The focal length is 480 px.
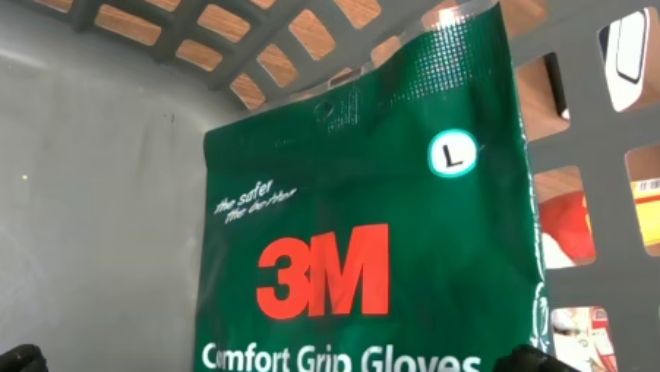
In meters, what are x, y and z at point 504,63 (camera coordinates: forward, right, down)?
(0.149, 0.051, -0.036)

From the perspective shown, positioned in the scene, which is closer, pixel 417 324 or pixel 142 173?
pixel 417 324

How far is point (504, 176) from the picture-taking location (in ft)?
0.465

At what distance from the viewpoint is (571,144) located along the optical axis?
13.7 cm

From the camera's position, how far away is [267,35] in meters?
0.197

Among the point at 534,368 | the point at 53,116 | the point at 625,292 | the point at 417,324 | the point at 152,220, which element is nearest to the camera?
the point at 534,368

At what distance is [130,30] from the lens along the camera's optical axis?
193mm

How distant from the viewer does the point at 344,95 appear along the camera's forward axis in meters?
0.186

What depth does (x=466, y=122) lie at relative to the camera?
0.500 feet

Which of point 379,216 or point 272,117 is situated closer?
point 379,216

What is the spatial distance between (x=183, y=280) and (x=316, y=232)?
0.226ft

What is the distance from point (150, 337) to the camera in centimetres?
18.7

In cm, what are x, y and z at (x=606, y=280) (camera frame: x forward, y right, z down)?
(12.6, 6.9, 2.4)

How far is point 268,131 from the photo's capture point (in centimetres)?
20.7

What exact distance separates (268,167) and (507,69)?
0.326 feet

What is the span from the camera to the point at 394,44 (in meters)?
0.182

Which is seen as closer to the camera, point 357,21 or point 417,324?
point 417,324

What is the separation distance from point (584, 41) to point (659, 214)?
0.326 meters

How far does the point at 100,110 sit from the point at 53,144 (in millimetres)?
25

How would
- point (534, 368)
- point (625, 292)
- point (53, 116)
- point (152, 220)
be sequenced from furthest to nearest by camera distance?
point (152, 220)
point (53, 116)
point (625, 292)
point (534, 368)

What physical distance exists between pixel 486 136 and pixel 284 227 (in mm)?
82

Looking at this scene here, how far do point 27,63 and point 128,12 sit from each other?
0.045 m

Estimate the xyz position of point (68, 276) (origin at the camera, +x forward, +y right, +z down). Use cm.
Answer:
(17.3, -10.1, 3.5)
